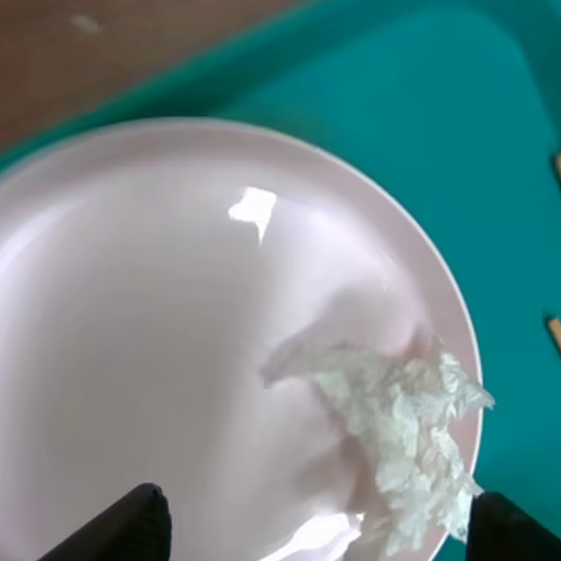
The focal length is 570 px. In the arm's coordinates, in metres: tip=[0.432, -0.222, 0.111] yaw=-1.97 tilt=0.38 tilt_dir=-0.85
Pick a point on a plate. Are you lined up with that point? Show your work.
Plate: at (183, 245)
Spot straight below the gripper: (267, 378)
Gap right in the image ≈ -0.028 m
Gap up in the image ≈ 0.046 m
Image right, in the arm's axes = (cos(yaw), sin(yaw)) = (cos(-1.97), sin(-1.97)) = (-0.389, -0.921)
Image up, in the arm's axes = (-sin(yaw), cos(yaw)) = (0.921, -0.389)
Move = gap right × image right + gap up × image up = -0.028 × (-0.389, -0.921) + 0.046 × (0.921, -0.389) = (0.053, 0.008) m
Target = tip + move = (0.432, -0.222) + (0.053, 0.008) = (0.485, -0.214) m
Length of the move = √(0.053² + 0.008²) = 0.054 m
Lined up (within 0.02 m)? 0.054 ≥ 0.02, so no
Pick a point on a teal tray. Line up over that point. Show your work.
Teal tray: at (445, 89)
Spot straight below the gripper: (267, 378)
Gap right in the image ≈ 0.062 m
Gap up in the image ≈ 0.101 m
Image right, in the arm's axes = (cos(yaw), sin(yaw)) = (cos(-1.97), sin(-1.97)) = (-0.389, -0.921)
Image up, in the arm's axes = (-sin(yaw), cos(yaw)) = (0.921, -0.389)
Move = gap right × image right + gap up × image up = 0.062 × (-0.389, -0.921) + 0.101 × (0.921, -0.389) = (0.069, -0.096) m
Target = tip + move = (0.432, -0.222) + (0.069, -0.096) = (0.501, -0.318) m
Length of the move = √(0.069² + (-0.096)²) = 0.118 m
Lined up already (within 0.02 m)? 0.118 ≥ 0.02, so no
